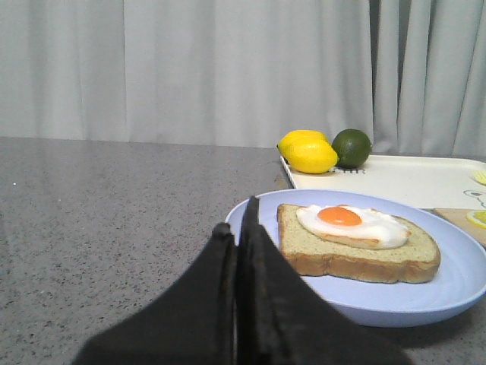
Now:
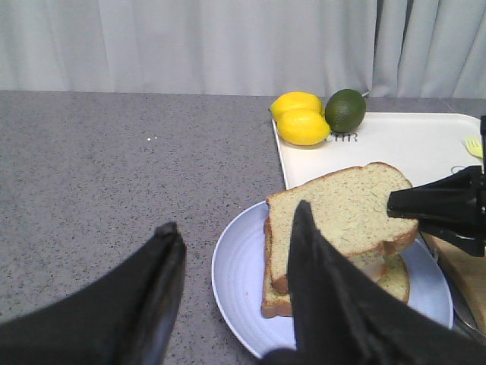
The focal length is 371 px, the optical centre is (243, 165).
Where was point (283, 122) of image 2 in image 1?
[292, 150]
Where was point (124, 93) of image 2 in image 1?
[139, 143]
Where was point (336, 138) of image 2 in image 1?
[344, 171]
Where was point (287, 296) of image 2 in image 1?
[306, 251]
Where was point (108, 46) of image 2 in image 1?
[129, 97]
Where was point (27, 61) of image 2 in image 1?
[52, 111]
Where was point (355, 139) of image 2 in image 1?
[363, 172]
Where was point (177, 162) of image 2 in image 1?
[187, 181]
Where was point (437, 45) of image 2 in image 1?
[431, 102]
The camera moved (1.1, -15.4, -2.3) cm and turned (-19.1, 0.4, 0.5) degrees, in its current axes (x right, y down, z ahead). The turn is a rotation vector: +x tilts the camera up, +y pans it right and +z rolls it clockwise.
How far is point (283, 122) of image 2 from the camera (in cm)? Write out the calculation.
Match in image 1: (292, 150)
Lens distortion: small
Corrected for the turn = (292, 150) rotated by (19.1, -0.4, -0.5) degrees = (292, 19)
Shift in y = 19 − 122 = -103 px
Pixels from centre = 19 − 165 = -146 px
Depth = (focal length × move down − pixels from centre × move ahead) / shift = (371 × (-15.4) − (-146) × (-2.3)) / (-103) = (-5713.4 − 335.8) / (-103) = -6049.2 / (-103) = 58.7 cm
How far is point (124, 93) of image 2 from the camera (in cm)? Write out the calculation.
Match in image 1: (139, 143)
Lens distortion: small
Corrected for the turn = (139, 143) rotated by (19.1, -0.4, -0.5) degrees = (127, 12)
Shift in y = 12 − 93 = -81 px
Pixels from centre = 12 − 165 = -153 px
Depth = (focal length × move down − pixels from centre × move ahead) / shift = (371 × (-15.4) − (-153) × (-2.3)) / (-81) = (-5713.4 − 351.9) / (-81) = -6065.3 / (-81) = 74.9 cm
